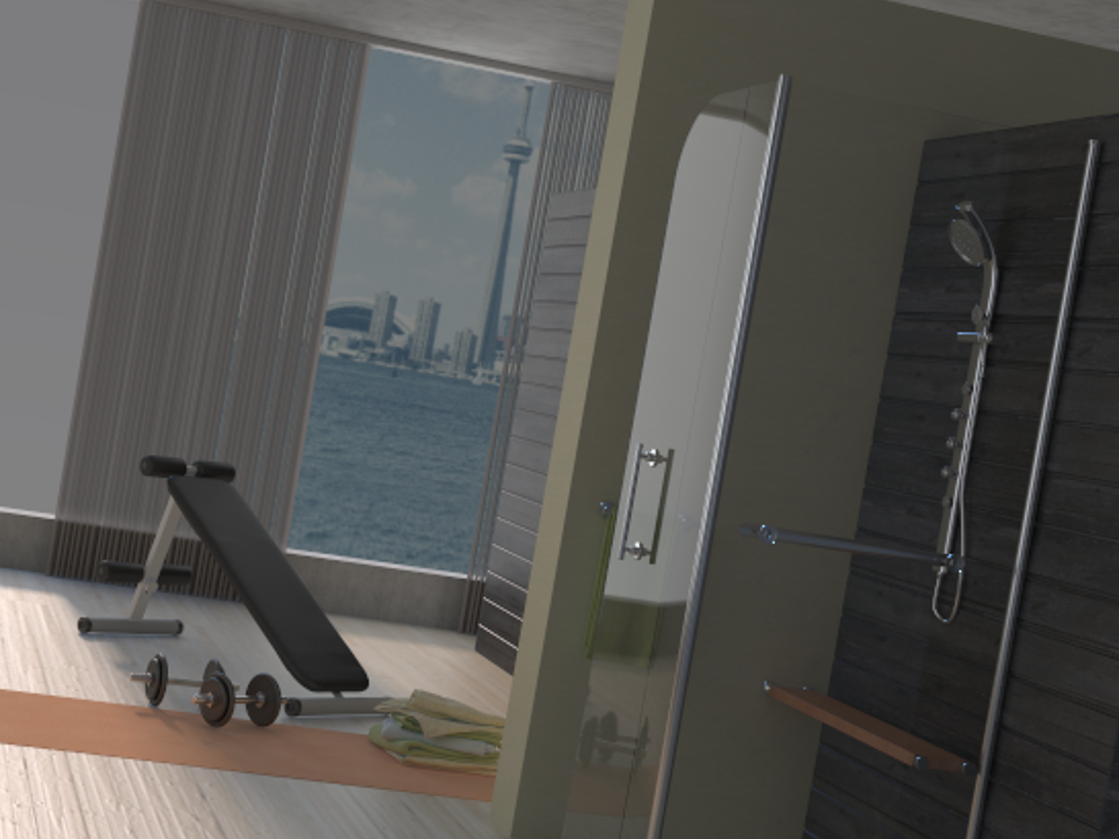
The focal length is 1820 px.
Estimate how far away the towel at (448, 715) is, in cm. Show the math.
Edges: (377, 706), (498, 742)
Physical size ≈ 41.5 cm
Size in the image = √((498 - 377)² + (742 - 706)²) = 126 px
Distance = focal length × physical size / size in the image = 1820 × 41.5 / 126 = 599.4 cm
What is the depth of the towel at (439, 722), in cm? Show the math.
Edges: (379, 707), (504, 723)
Physical size ≈ 41.6 cm
Size in the image = √((504 - 379)² + (723 - 707)²) = 126 px
Distance = focal length × physical size / size in the image = 1820 × 41.6 / 126 = 600.9 cm
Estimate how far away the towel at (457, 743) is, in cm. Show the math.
Edges: (372, 730), (498, 749)
Physical size ≈ 42.1 cm
Size in the image = √((498 - 372)² + (749 - 730)²) = 127 px
Distance = focal length × physical size / size in the image = 1820 × 42.1 / 127 = 603.3 cm
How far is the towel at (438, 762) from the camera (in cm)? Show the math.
Edges: (392, 757), (497, 760)
Physical size ≈ 34.7 cm
Size in the image = √((497 - 392)² + (760 - 757)²) = 105 px
Distance = focal length × physical size / size in the image = 1820 × 34.7 / 105 = 601.5 cm
